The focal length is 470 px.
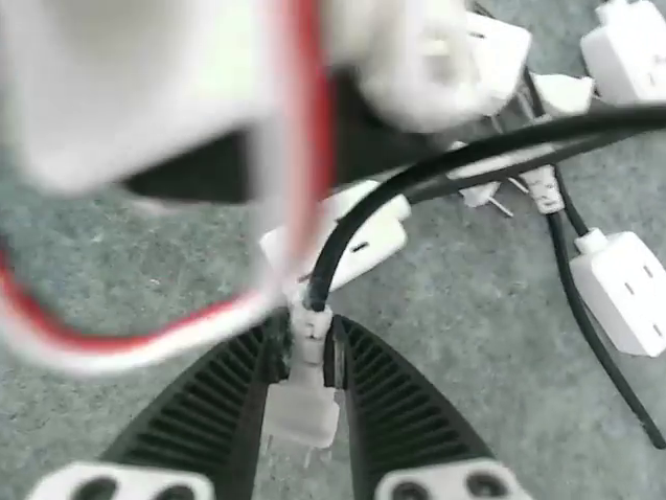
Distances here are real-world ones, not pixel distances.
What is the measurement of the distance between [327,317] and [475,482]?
5.7 centimetres

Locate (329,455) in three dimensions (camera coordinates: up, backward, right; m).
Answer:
(-0.081, -0.188, -0.001)

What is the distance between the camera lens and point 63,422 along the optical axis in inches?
6.64

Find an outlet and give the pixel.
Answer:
(359, 243)

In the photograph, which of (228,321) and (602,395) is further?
(602,395)

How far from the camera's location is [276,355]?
116mm

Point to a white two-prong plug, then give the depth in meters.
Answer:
(302,401), 0.129 meters

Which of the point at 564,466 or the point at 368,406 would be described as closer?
the point at 368,406

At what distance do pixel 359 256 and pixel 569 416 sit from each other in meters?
0.13

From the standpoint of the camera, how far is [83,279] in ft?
0.56

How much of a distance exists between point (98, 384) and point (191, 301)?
43 mm

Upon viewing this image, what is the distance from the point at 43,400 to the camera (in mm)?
167

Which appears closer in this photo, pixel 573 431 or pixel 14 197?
pixel 14 197

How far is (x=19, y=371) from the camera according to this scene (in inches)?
6.53

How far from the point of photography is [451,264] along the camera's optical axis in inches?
7.95

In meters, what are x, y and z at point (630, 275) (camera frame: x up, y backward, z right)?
(-0.011, -0.199, 0.124)

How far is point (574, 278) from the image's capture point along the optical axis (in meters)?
0.21

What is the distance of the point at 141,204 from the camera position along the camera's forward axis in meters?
0.18

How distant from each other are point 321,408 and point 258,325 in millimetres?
30
